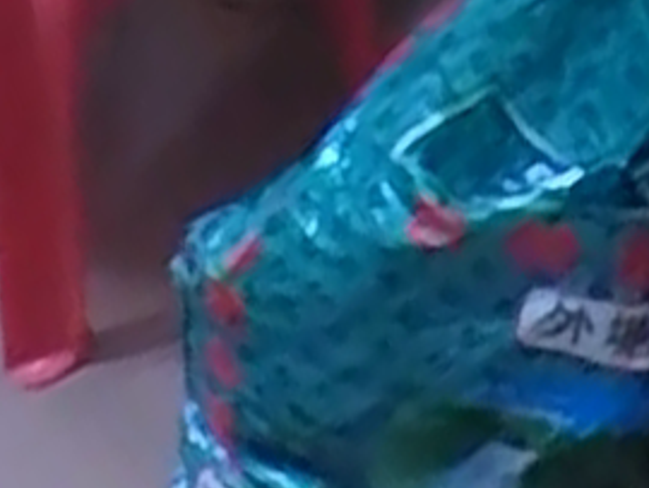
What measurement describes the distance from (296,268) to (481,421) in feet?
0.39

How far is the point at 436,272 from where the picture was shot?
80.6 cm

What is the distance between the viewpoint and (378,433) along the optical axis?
33.83 inches

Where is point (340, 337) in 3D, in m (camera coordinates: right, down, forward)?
(0.008, 0.046, 0.840)

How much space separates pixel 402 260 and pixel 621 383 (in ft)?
0.39

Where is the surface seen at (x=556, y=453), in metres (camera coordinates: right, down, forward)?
(0.115, 0.105, 0.859)

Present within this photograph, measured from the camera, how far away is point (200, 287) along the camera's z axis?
0.91 metres

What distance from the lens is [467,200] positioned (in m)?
0.81

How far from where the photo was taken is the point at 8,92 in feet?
3.51

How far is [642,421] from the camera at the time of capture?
33.26 inches

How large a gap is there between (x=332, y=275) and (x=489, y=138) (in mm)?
103

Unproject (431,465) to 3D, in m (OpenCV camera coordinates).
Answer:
(0.054, 0.112, 0.863)

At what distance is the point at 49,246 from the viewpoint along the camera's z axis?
1.15 meters

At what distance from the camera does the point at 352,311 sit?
32.93 inches

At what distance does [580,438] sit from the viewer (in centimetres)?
85.6

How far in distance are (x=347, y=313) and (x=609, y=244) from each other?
13.1cm

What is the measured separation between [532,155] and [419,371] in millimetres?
121

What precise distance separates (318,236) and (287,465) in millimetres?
126
